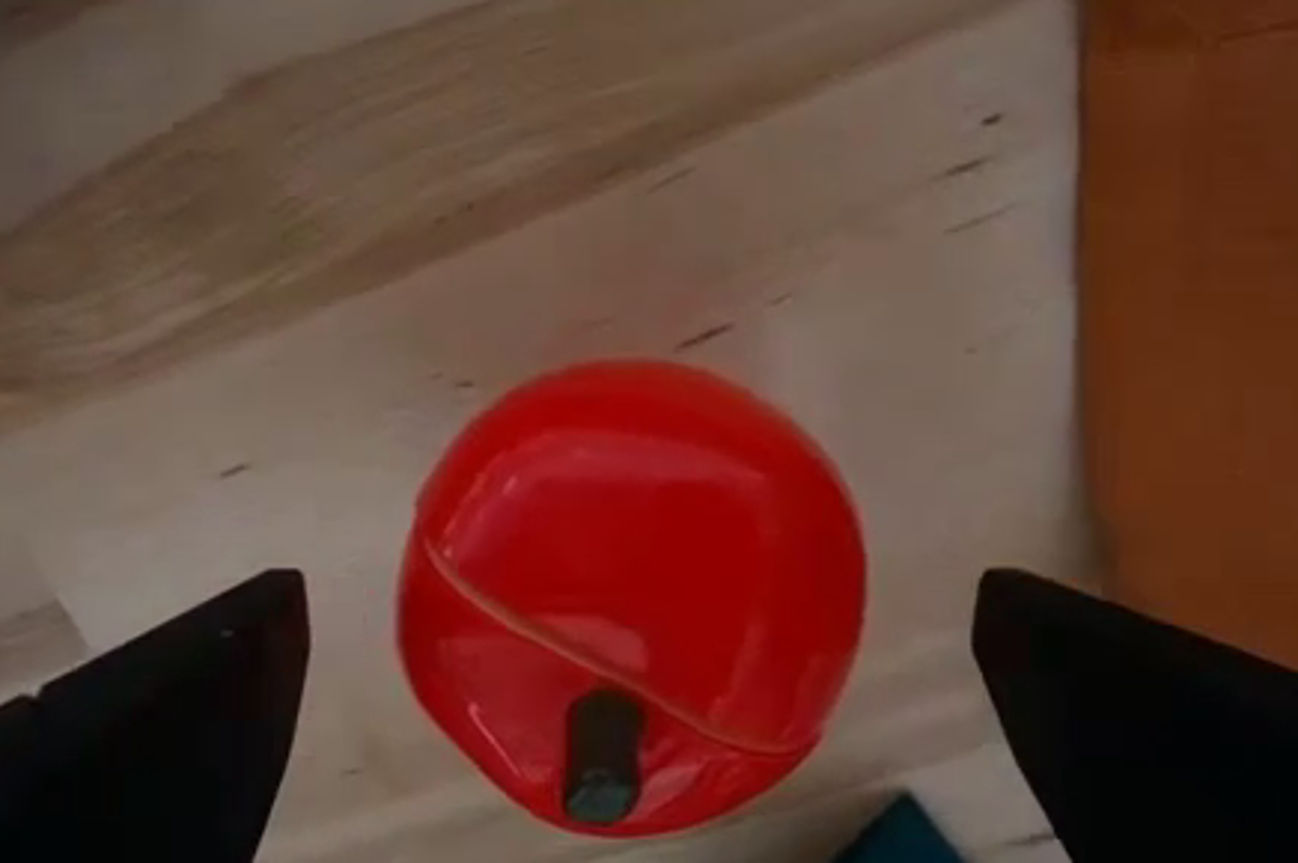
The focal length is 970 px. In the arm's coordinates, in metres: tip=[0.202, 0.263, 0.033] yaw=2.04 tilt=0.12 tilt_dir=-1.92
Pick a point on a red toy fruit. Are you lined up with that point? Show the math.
Red toy fruit: pixel (635, 563)
Where the gripper would land: (649, 624)
Gap right in the image ~ -0.002 m
Gap up in the image ~ 0.010 m
Image right, in the arm's axes = (cos(yaw), sin(yaw)) = (cos(2.04), sin(2.04)) = (-0.452, 0.892)
Image up, in the arm's axes = (-sin(yaw), cos(yaw)) = (-0.892, -0.452)
Move = gap right * image right + gap up * image up = -0.002 * (-0.452, 0.892) + 0.010 * (-0.892, -0.452) = (-0.008, -0.006) m
Target = tip + move = (0.202, 0.263) + (-0.008, -0.006) = (0.194, 0.257) m
Distance to move = sqrt((-0.008)**2 + (-0.006)**2) = 0.010 m
Lined up (within 0.02 m)? 0.010 < 0.02, so yes
